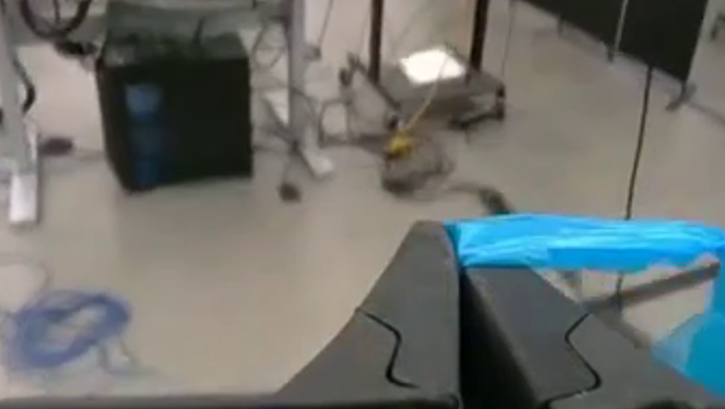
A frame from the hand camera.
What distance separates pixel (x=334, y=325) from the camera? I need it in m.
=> 2.02 metres
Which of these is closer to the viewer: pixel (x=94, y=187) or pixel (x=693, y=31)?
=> pixel (x=94, y=187)
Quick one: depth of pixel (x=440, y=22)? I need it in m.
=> 3.94 metres
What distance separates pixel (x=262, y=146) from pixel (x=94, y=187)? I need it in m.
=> 0.67 metres
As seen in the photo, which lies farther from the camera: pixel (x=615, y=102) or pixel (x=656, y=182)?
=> pixel (x=615, y=102)
